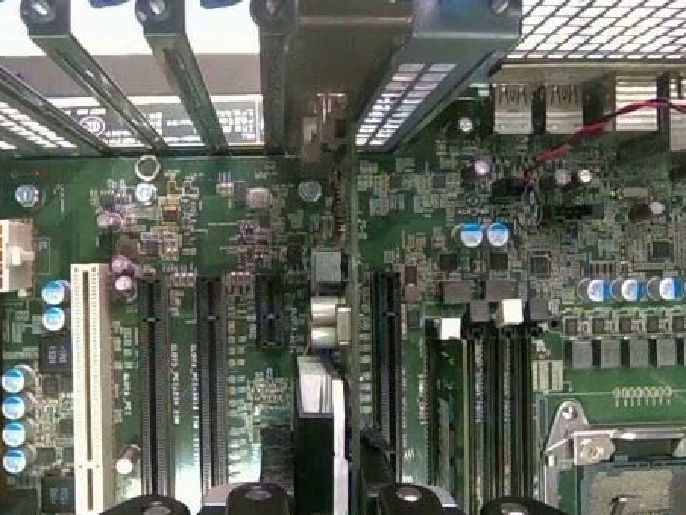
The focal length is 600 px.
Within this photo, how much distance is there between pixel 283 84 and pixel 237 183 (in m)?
0.078

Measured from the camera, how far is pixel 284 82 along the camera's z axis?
0.138 m

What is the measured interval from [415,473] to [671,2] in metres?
0.162

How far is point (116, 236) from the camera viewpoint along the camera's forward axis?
20.6 centimetres

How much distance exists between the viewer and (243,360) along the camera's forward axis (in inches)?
8.28

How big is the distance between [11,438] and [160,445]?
0.050 metres

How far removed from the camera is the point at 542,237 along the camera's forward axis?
0.224m

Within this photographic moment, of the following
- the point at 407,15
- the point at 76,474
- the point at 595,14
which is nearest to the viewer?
the point at 407,15

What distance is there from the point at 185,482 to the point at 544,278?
0.486 feet

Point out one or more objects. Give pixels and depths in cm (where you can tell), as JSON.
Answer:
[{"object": "gpu", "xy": [314, 423]}, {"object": "green motherboard", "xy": [222, 286], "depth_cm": 21.0}]

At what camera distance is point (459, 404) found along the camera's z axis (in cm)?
21.3

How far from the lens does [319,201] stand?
0.216m

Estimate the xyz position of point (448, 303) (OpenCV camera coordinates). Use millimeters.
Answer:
(37, 16, 216)

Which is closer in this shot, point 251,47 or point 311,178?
point 251,47

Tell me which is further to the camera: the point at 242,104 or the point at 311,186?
the point at 311,186

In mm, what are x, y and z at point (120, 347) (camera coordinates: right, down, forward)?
(-79, 32, 205)

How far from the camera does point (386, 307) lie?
0.702ft

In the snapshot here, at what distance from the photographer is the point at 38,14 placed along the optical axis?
10.1 cm
